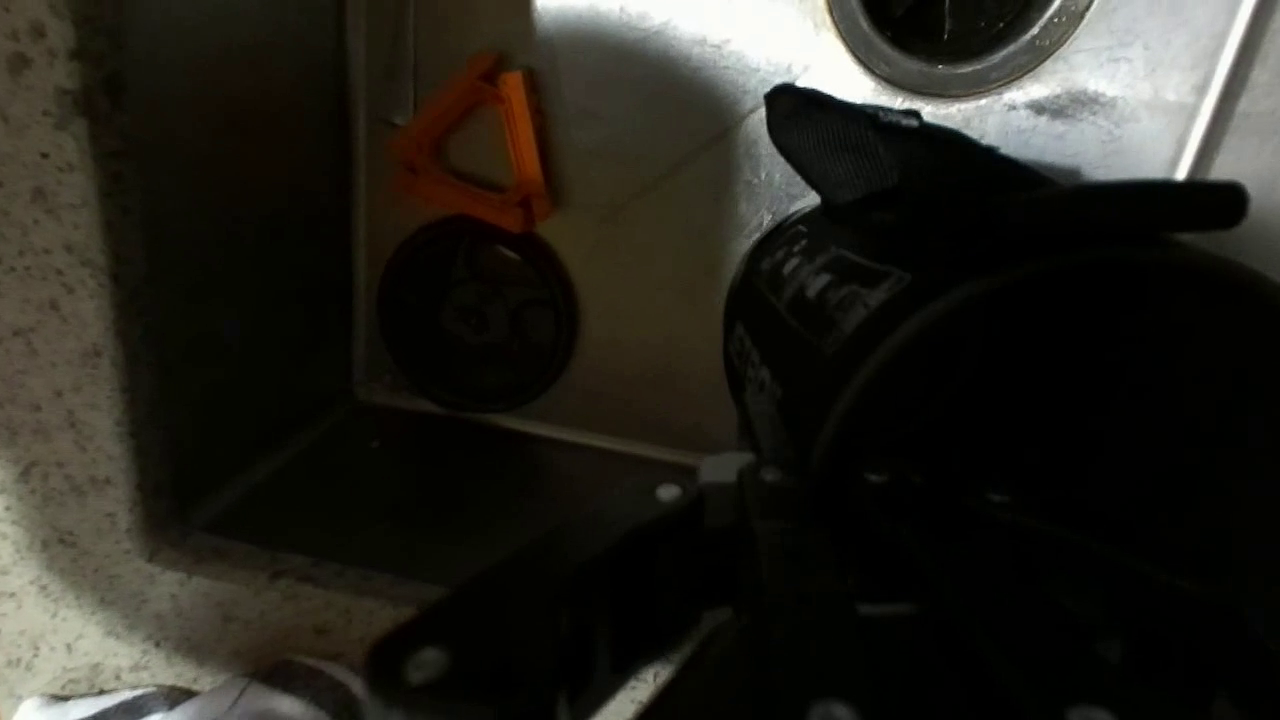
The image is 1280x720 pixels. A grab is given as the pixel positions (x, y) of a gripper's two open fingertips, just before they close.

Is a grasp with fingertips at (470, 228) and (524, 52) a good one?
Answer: Yes

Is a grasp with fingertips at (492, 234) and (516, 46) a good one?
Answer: Yes

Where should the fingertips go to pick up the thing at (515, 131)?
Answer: [[471, 229], [472, 38]]

